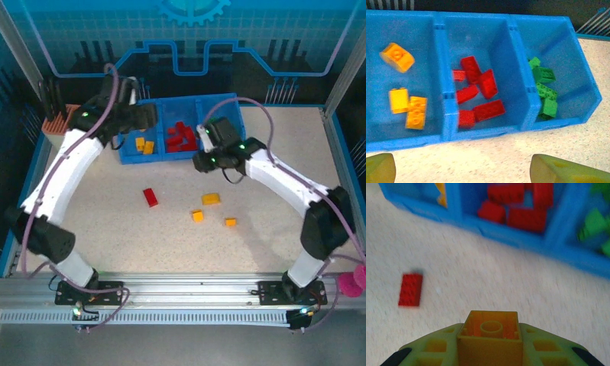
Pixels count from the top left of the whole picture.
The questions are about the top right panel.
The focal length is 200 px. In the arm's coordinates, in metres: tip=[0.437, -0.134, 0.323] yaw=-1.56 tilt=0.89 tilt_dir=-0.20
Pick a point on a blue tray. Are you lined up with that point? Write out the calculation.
Blue tray: at (398, 143)
Where the gripper would land if lowered vertically: (422, 170)
Offset right in the picture ≈ -0.047 m
Offset up in the picture ≈ 0.043 m
Picture right, in the arm's axes = (cos(yaw), sin(yaw)) = (cos(-1.56), sin(-1.56)) = (0.011, -1.000)
Picture up, in the arm's axes = (-sin(yaw), cos(yaw)) = (1.000, 0.011)
Move = offset right × picture right + offset up × picture up = -0.047 × (0.011, -1.000) + 0.043 × (1.000, 0.011) = (0.042, 0.047) m
Goal = tip + move = (0.437, -0.134) + (0.042, 0.047) = (0.479, -0.087) m
Distance to move = √(0.042² + 0.047²) = 0.063 m
Lined up (within 0.02 m)? 0.063 ≥ 0.02, so no
